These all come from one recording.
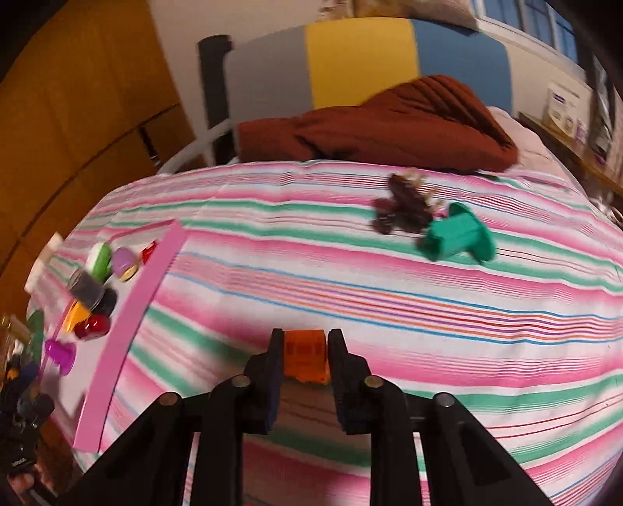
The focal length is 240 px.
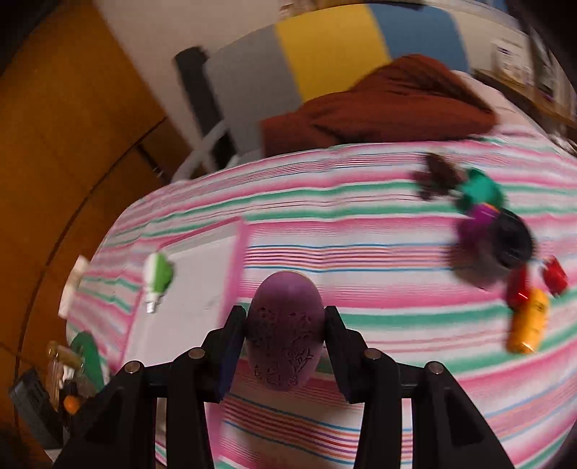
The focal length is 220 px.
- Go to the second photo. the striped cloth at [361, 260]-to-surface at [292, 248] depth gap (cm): 4
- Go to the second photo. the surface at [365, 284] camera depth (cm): 20
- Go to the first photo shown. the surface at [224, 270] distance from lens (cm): 24
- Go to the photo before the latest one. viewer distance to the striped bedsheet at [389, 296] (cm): 19
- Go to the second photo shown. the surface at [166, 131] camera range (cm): 110
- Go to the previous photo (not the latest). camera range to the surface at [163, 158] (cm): 103
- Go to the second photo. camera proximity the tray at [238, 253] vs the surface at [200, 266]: tray at [238, 253]
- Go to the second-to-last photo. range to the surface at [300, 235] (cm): 25
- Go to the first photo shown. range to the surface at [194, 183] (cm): 41
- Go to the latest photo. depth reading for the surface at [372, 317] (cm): 18
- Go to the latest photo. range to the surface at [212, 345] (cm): 8
